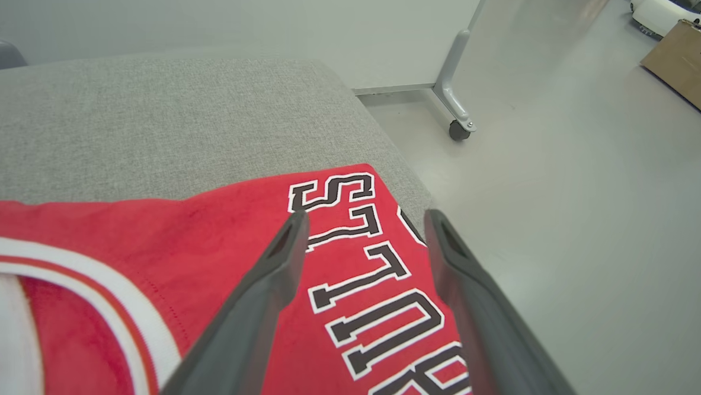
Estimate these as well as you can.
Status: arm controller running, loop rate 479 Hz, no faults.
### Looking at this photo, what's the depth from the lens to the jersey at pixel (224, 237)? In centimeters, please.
16.3

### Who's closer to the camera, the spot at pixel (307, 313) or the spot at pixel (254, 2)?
spot at pixel (307, 313)

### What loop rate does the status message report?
479 Hz

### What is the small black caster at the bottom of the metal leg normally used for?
It lets the thing it is attached to roll across the floor.

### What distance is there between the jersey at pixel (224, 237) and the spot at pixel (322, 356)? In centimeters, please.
8.2

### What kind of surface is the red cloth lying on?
It is lying on a grey, fabric-covered surface.

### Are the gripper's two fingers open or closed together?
Open

